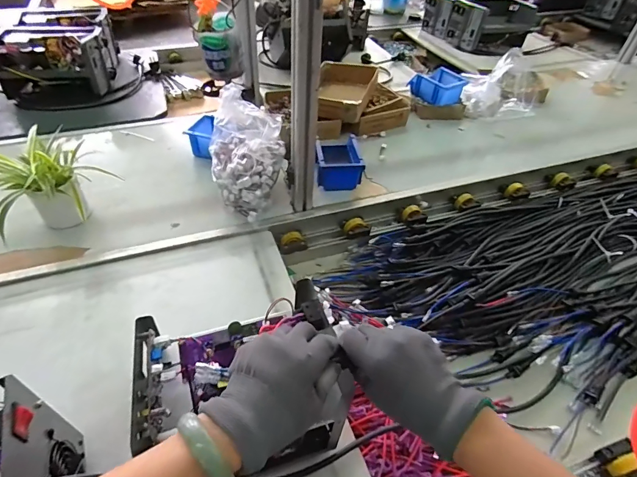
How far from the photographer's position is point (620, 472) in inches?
20.66

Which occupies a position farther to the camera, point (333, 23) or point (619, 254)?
point (333, 23)

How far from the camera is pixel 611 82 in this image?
4.552ft

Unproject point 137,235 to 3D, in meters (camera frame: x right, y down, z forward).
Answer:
(-0.378, -0.007, 0.775)

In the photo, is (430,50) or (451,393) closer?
(451,393)

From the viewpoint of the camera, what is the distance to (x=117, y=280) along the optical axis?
2.220 feet

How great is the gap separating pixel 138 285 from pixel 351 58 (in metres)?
1.25

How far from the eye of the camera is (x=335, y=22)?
1309 mm

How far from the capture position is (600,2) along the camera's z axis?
192.4 centimetres

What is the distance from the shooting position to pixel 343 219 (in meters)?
0.86

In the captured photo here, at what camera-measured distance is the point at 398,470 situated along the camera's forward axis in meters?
0.53

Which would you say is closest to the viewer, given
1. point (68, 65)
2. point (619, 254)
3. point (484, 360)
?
point (484, 360)

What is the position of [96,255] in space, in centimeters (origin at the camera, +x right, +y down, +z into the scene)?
(-43.0, 3.4, 71.4)

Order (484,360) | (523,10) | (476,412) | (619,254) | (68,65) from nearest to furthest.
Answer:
1. (476,412)
2. (484,360)
3. (619,254)
4. (68,65)
5. (523,10)

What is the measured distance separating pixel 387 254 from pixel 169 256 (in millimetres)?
454

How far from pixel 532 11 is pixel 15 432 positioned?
202.8cm

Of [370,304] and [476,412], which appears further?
[370,304]

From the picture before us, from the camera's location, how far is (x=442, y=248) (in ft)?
2.77

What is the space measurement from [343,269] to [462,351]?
27.2 centimetres

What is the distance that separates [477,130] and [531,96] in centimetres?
17.3

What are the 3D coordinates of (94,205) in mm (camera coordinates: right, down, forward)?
(-498, -74, 822)

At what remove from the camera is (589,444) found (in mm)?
583

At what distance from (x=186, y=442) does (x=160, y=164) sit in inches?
31.70
